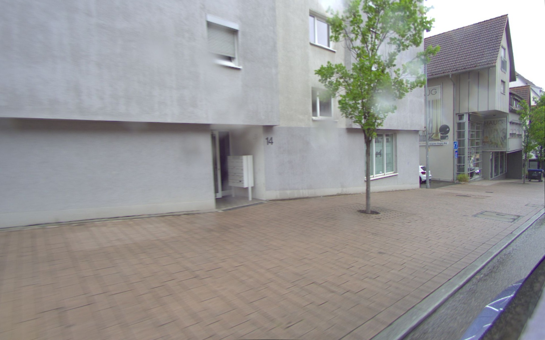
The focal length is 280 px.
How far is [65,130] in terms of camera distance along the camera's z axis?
5.63 m

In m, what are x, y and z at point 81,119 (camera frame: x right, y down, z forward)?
(-3.82, -0.93, 5.75)

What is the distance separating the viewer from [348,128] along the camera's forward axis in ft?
39.7

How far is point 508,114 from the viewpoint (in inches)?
1051

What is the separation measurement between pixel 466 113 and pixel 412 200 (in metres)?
18.5

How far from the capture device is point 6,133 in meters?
5.05

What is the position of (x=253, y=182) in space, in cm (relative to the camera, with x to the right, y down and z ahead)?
(-50, 51, 938)

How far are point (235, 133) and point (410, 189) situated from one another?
10638 millimetres

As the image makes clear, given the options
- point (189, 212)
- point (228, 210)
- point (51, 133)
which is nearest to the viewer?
point (51, 133)

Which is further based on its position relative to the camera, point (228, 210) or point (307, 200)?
point (307, 200)

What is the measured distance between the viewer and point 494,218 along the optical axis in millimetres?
7820

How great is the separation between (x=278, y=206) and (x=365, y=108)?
12.1 feet

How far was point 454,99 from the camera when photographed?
23877 mm

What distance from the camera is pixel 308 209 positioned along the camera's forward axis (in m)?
7.90

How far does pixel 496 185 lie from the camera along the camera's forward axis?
67.3 ft

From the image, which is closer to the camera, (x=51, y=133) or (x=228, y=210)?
(x=51, y=133)

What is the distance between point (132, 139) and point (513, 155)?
42010 millimetres

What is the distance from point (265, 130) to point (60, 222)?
5.75 meters

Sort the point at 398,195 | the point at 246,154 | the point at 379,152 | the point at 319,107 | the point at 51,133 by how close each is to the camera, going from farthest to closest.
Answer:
the point at 379,152 → the point at 398,195 → the point at 319,107 → the point at 246,154 → the point at 51,133

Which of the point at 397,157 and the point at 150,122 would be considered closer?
the point at 150,122

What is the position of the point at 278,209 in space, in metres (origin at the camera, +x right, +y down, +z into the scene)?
(0.27, 1.14, 7.86)

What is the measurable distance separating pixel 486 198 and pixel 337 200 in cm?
768

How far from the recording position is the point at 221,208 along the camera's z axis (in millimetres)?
8093
